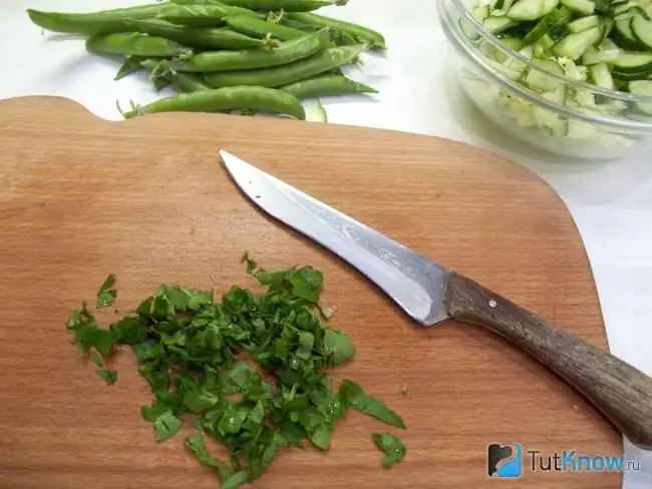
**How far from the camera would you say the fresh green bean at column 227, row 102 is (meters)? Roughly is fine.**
0.54 m

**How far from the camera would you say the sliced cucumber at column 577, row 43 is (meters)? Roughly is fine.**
0.52 m

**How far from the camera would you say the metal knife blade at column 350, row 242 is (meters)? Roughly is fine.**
0.47 m

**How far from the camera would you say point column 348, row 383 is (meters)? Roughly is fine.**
0.44 m

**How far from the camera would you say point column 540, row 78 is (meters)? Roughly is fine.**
0.51 m

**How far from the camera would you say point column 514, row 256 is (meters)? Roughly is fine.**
0.48 m

